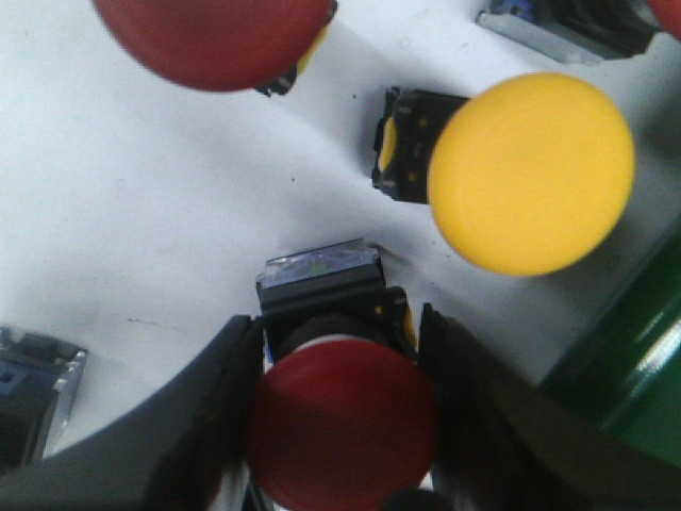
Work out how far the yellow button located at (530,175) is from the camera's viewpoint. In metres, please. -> 0.094
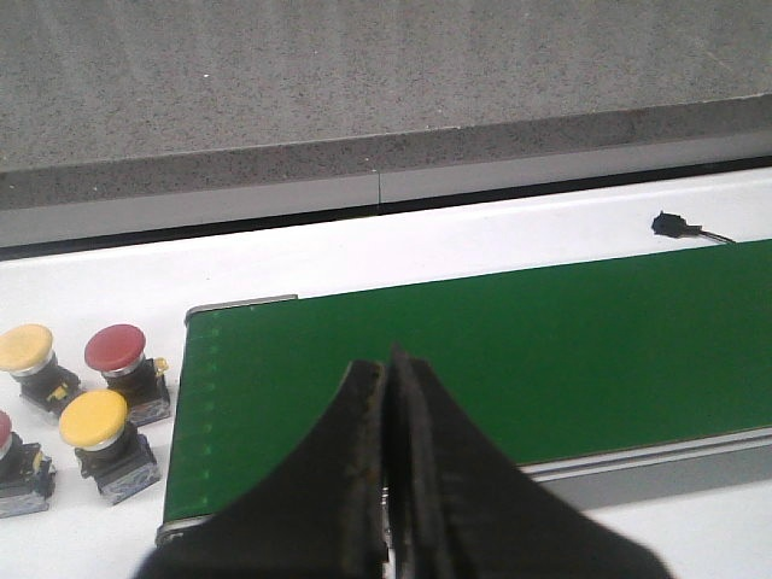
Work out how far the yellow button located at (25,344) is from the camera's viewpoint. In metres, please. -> 0.395
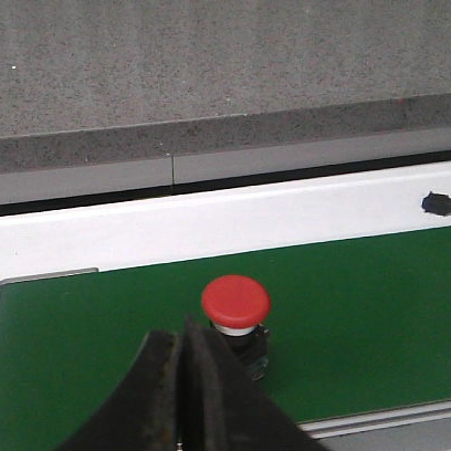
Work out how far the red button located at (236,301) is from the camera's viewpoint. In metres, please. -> 0.317
